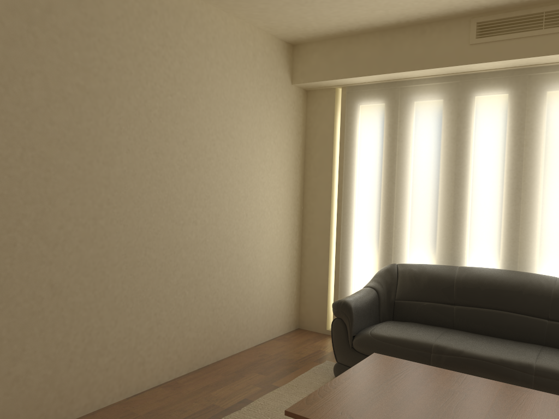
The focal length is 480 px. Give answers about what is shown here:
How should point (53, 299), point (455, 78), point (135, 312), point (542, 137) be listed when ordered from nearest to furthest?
1. point (53, 299)
2. point (135, 312)
3. point (542, 137)
4. point (455, 78)

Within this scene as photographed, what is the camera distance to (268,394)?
3.57 meters

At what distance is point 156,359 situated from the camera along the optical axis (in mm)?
3651

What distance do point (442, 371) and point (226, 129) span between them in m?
2.55

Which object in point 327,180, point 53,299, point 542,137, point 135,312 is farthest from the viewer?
point 327,180

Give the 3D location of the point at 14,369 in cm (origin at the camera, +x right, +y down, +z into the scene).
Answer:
(-152, 91, 277)

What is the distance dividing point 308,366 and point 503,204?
217 cm

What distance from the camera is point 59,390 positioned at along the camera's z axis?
9.86ft

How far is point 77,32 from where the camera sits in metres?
2.99

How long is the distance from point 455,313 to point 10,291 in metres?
3.20

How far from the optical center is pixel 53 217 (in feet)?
9.57

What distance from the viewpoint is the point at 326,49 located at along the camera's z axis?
4745 millimetres

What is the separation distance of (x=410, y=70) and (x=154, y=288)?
285cm

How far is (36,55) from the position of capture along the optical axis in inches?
110

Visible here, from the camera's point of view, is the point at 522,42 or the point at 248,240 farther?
the point at 248,240

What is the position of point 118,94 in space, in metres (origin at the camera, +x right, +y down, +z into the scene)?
(-1.08, -0.78, 3.25)

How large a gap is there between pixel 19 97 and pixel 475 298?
3496 millimetres

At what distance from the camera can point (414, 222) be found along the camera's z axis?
15.0ft

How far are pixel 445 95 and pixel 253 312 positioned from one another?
269 centimetres

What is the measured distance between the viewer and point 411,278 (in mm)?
4203

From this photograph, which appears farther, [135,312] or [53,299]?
[135,312]

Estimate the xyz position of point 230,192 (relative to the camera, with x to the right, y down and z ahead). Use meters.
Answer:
(-0.43, -0.15, 4.26)

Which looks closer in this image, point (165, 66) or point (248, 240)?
point (165, 66)
